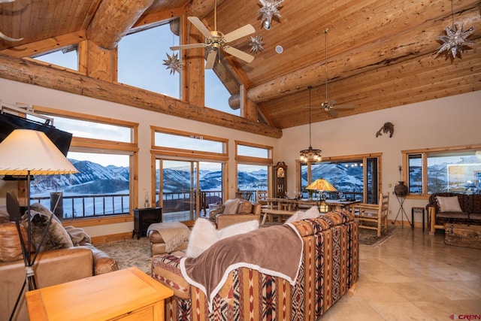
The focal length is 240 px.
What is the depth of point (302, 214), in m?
2.639
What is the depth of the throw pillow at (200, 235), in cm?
198.2
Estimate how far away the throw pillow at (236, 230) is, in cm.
199.1
